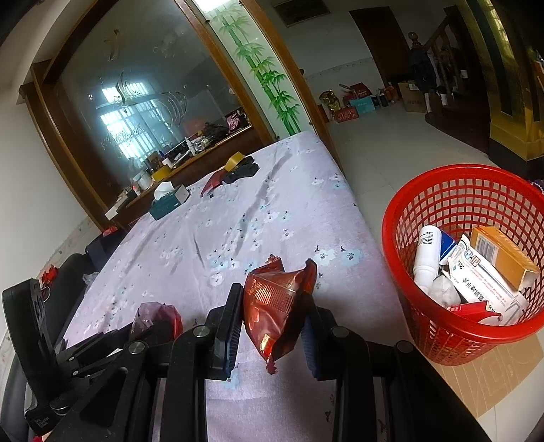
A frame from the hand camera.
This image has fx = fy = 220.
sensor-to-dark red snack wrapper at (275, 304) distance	9 centimetres.
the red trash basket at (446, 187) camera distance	20 centimetres.
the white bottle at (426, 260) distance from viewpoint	18 centimetres.
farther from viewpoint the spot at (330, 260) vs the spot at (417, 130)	The spot at (417, 130).
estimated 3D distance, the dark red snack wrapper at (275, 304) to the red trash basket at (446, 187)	25 centimetres.
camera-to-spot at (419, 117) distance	234 centimetres.
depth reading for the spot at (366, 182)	174 centimetres.
